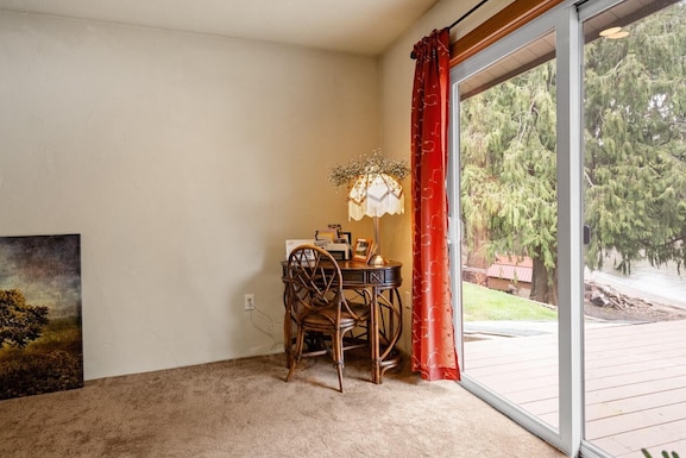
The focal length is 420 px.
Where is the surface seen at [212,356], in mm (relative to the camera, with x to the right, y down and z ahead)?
(-1008, 982, 3280)

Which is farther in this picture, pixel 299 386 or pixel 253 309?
pixel 253 309

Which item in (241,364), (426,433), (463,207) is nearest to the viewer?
(426,433)

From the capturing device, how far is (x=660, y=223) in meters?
1.58

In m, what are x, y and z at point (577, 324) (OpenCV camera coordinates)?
(1.04, 0.42, 1.87)

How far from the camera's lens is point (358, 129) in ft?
12.0

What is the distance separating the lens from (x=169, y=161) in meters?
3.17

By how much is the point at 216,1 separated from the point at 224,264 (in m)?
1.82

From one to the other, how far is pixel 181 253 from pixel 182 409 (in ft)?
3.84

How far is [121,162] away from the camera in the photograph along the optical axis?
306cm

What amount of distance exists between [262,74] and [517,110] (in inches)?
79.7

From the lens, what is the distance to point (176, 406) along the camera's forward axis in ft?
8.22

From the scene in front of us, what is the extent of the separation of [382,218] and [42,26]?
109 inches

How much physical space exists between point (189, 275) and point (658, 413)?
2.90m

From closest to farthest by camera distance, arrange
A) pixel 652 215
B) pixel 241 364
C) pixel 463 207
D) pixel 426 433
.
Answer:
pixel 652 215
pixel 426 433
pixel 463 207
pixel 241 364

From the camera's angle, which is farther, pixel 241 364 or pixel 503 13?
pixel 241 364

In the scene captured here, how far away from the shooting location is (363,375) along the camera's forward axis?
291cm

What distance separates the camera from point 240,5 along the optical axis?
2.80 m

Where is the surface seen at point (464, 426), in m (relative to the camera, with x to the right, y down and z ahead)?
(0.63, 1.02, 2.16)

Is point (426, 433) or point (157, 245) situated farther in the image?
point (157, 245)

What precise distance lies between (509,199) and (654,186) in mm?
801

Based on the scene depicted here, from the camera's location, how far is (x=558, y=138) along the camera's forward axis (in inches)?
75.5

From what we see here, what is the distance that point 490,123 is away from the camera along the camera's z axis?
250 cm
